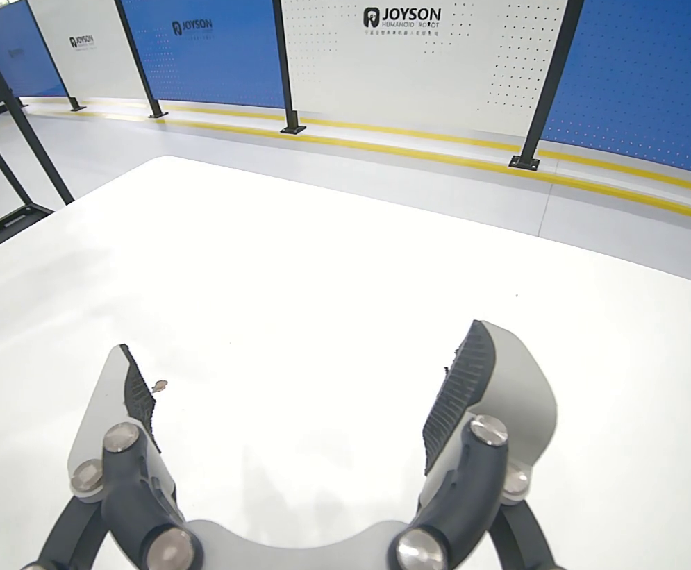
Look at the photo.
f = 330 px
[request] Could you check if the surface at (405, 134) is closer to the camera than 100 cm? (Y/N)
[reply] N
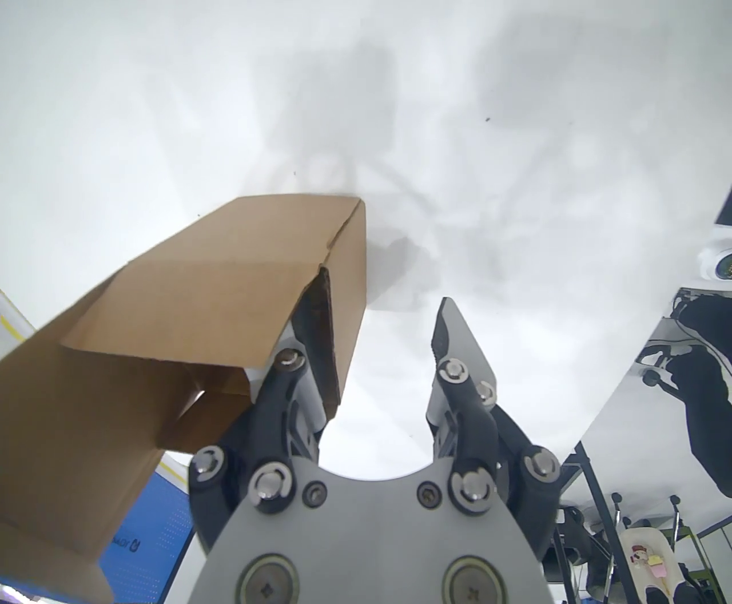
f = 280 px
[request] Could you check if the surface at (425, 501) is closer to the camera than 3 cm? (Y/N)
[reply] N
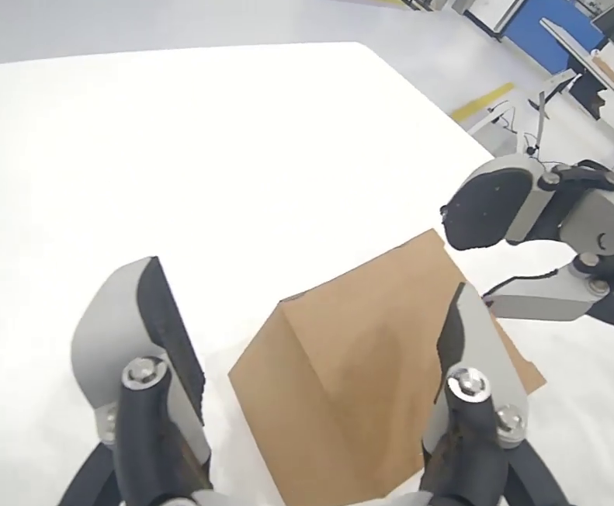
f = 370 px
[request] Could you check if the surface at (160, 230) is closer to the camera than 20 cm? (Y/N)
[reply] N
